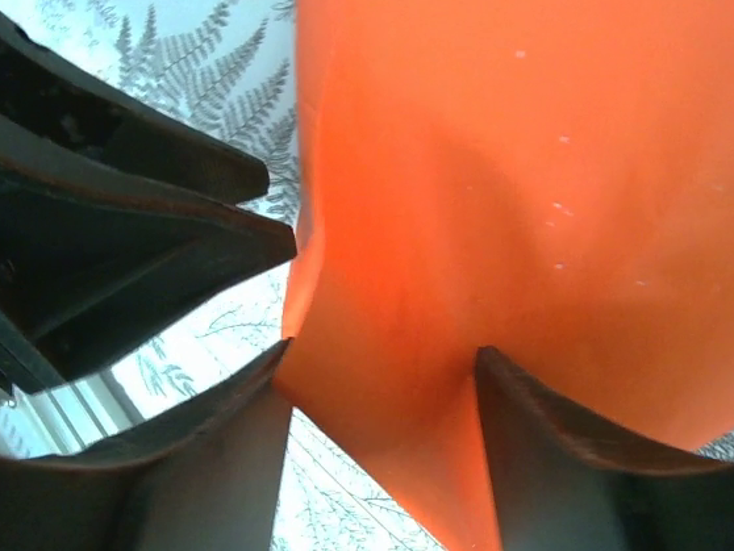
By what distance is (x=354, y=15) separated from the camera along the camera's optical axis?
158 millimetres

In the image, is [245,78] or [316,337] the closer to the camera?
[316,337]

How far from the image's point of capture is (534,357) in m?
0.15

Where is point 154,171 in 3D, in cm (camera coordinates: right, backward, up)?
(-7.0, -17.5, 3.4)

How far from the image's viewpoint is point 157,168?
0.17 m

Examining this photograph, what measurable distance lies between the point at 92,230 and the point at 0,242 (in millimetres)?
19

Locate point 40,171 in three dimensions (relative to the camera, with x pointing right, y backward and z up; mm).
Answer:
(-67, -109, 21)

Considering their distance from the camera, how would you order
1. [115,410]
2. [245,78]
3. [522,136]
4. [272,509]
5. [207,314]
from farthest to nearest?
1. [115,410]
2. [207,314]
3. [245,78]
4. [522,136]
5. [272,509]

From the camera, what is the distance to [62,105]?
151 mm

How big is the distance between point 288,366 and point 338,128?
7.5 centimetres

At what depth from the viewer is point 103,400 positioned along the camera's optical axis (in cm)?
30.9

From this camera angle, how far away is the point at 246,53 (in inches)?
7.94

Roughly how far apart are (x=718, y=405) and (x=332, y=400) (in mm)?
103

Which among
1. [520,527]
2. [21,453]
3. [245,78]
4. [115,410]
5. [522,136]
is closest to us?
[520,527]

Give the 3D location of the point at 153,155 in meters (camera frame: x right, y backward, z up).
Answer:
(-0.069, -0.171, 0.039)

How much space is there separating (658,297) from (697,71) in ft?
0.18

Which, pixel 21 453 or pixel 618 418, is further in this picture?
pixel 21 453

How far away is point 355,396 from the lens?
0.477 feet

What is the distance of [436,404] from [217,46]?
16.3cm

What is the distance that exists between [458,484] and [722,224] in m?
0.10

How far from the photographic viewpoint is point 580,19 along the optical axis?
0.424ft

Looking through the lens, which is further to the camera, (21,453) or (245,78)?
(21,453)

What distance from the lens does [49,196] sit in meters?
0.12
